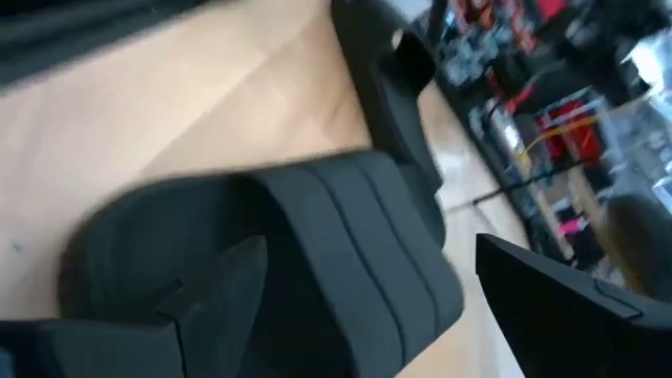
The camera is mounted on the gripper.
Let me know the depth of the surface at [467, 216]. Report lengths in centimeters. 50.1 cm
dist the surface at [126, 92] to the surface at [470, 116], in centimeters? 68.1 cm
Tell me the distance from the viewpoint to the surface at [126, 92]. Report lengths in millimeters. 146 mm
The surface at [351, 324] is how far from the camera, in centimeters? 11.8 cm
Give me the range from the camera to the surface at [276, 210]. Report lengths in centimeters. 12.1 cm
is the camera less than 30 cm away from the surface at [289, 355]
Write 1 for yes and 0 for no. 1
